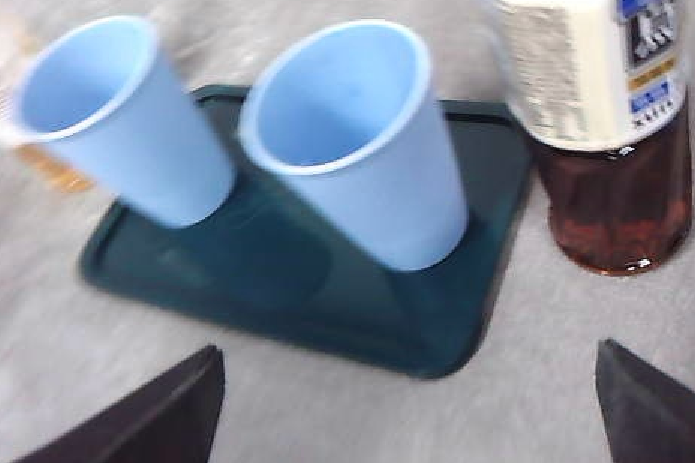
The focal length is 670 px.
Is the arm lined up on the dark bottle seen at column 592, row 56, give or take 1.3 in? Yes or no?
No
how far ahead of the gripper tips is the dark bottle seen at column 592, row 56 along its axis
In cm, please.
10.8 cm
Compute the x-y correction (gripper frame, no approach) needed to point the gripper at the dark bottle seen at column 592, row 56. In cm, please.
Right 5.6 cm, then up 3.9 cm
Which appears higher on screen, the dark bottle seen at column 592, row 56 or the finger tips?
The dark bottle seen at column 592, row 56
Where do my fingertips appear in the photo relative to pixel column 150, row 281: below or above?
Below
